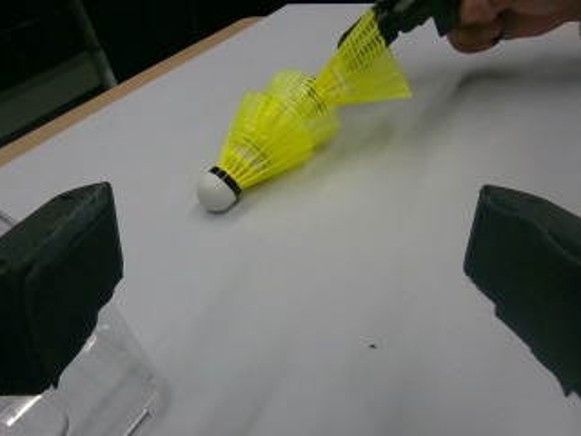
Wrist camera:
The z-distance from the camera to pixel 213,398 is 6.7 in.
The distance of pixel 82,244 from pixel 431,146 is about 10.8 in.
Relative to pixel 82,244, pixel 200,291 is further back by 5.7 in.
Judging by eye, pixel 336,322 is 7.6 in from the camera.
The distance between the camera and pixel 304,35 comes out to 21.0 in.
From the lens, pixel 155,284 is about 8.9 in away.
A straight line from pixel 336,322 to pixel 213,398 would be 2.6 in long.
